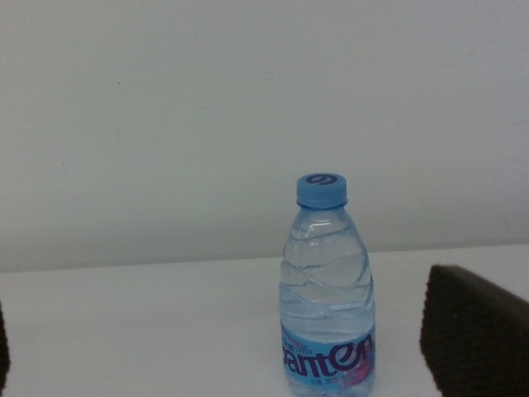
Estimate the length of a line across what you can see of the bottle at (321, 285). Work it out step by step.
True size ≈ 5.9 cm
Edge pixels: (280, 285), (373, 285)
Size in pixels = 373 - 280 = 93 px
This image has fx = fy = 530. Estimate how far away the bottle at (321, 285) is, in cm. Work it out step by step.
Depth = focal length * true size / size in pixels = 530 * 5.9 / 93 = 33.6 cm
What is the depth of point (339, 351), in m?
0.350
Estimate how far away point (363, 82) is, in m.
0.584
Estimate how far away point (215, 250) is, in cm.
66.2
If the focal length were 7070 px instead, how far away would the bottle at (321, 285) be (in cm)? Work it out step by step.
Depth = focal length * true size / size in pixels = 7070 * 5.9 / 93 = 448.5 cm
